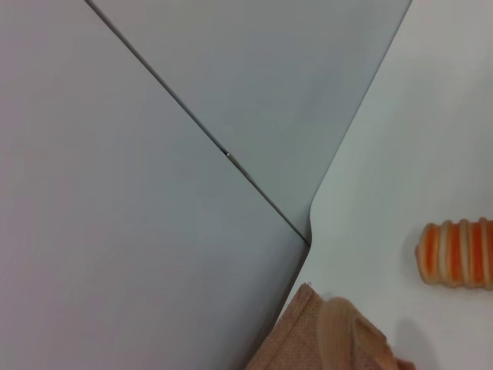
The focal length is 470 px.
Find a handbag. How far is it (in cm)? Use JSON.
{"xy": [297, 335], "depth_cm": 42.9}
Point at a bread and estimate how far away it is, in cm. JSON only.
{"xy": [455, 254], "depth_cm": 36.6}
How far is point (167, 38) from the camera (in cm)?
33.0
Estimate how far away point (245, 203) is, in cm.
44.1
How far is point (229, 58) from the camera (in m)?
0.378
